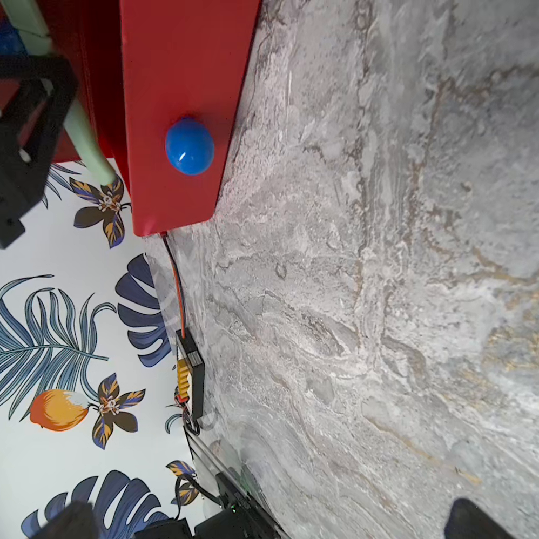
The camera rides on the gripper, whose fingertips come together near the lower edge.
The TCP must translate sideways to align with the blue round knob at (189, 141), by 48 mm left.
To face the blue round knob at (189, 141) head-on, the arm should shift in its camera frame up.
Ignoring sideways offset, the blue round knob at (189, 141) is ahead of the fingertips along the tool axis by 156 mm.
